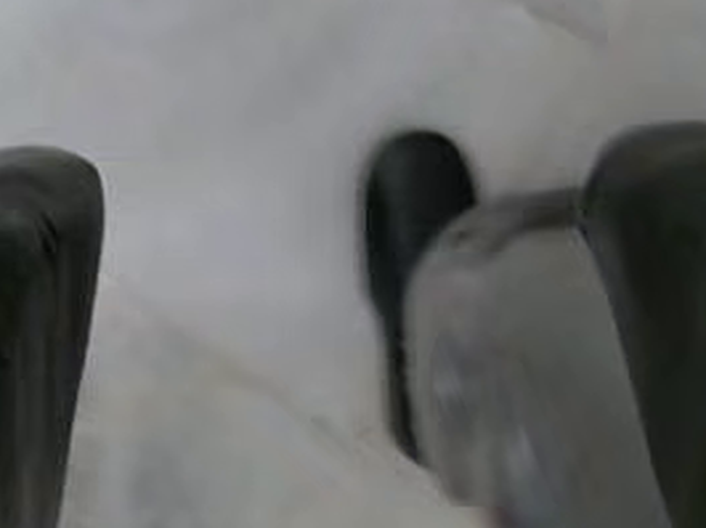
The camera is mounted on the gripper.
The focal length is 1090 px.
Identify whichever of the point at (49, 216) and the point at (184, 338) lies farther from the camera.
Answer:
The point at (184, 338).
I need to know: is the point at (245, 359) nearer the camera than the point at (667, 457) is?
Answer:
No.
Report the depth value at the point at (229, 102).
Answer:
24.5 inches.
Estimate, in the real 3D scene, the distance from the point at (240, 367) to the point at (229, 102).
Answer:
6.2 inches.
Quick one: depth of the point at (351, 75)?
Answer:
24.5 inches.
How far into the scene is the point at (240, 367), counting from the camera?
Answer:
25.7 inches.
